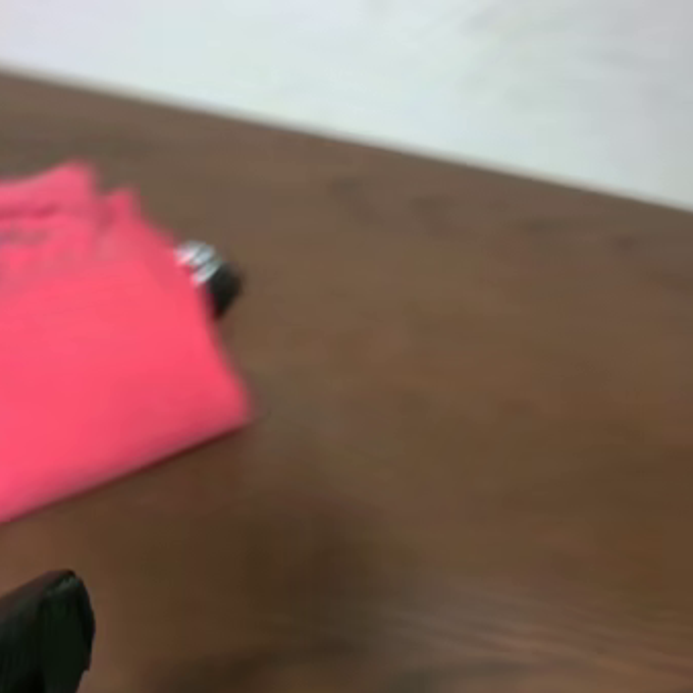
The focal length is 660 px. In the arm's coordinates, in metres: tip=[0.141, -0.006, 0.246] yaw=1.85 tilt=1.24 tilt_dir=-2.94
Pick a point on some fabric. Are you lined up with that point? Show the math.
Fabric: pixel (1, 296)
Where the gripper would land if lowered straight down: below the picture
Offset right in the picture ~ -0.191 m
Offset up in the picture ~ 0.244 m
Picture right, in the arm's axes = (cos(yaw), sin(yaw)) = (cos(1.85), sin(1.85)) = (-0.276, 0.961)
Picture up, in the arm's axes = (-sin(yaw), cos(yaw)) = (-0.961, -0.276)
Move = offset right * picture right + offset up * picture up = -0.191 * (-0.276, 0.961) + 0.244 * (-0.961, -0.276) = (-0.182, -0.251) m
Goal = tip + move = (0.141, -0.006) + (-0.182, -0.251) = (-0.041, -0.257) m
Distance to move = sqrt((-0.182)**2 + (-0.251)**2) = 0.310 m
Lined up (within 0.02 m)? 0.310 >= 0.02, so no
